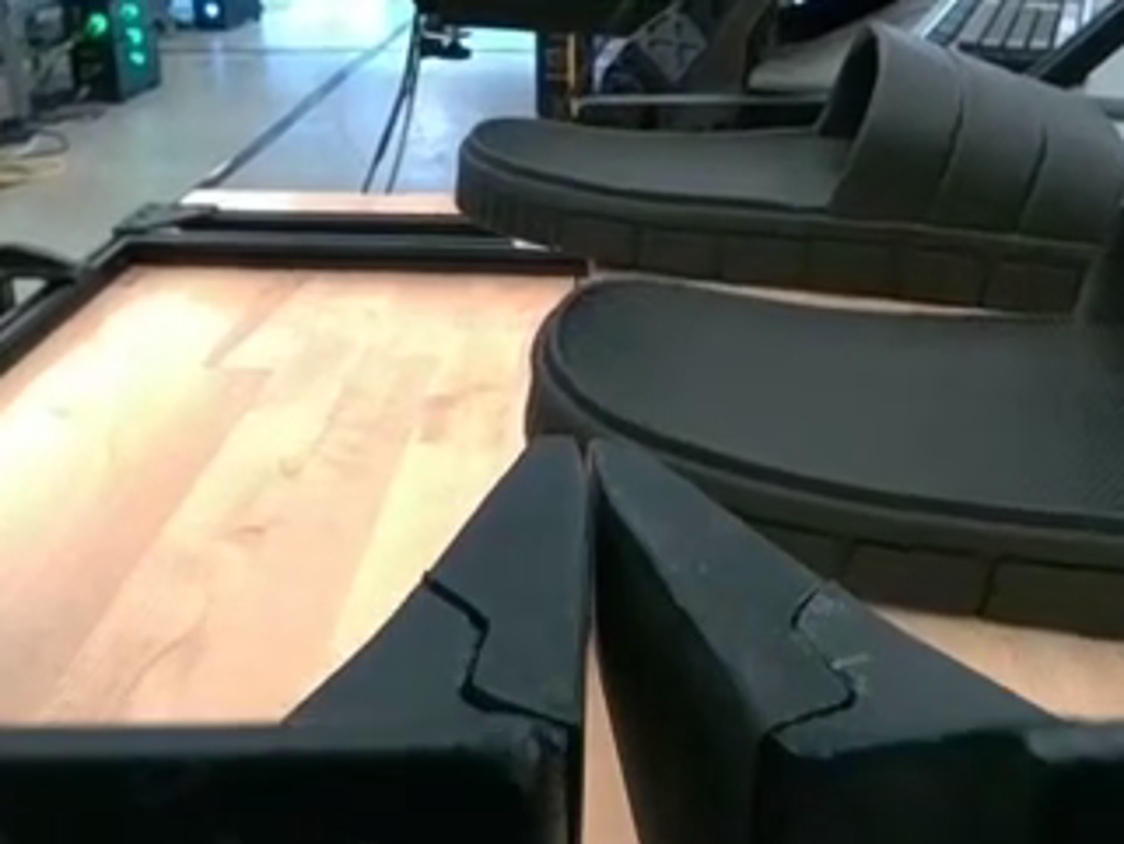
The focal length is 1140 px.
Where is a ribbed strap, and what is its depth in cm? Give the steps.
Pixel: (989, 148)
Opposite edges: (950, 224), (1001, 71)
Span in the image = sqrt((1001 - 950)**2 + (224 - 71)**2) = 161 px
Real span ~ 5.0 cm
Depth = focal length * real span / span in the image = 1140 * 5.0 / 161 = 35.4 cm
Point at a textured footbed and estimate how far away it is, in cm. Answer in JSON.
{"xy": [978, 457], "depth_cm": 21.5}
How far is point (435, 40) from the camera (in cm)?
132.8
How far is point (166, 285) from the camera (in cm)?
78.6
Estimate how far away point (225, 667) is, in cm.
42.5
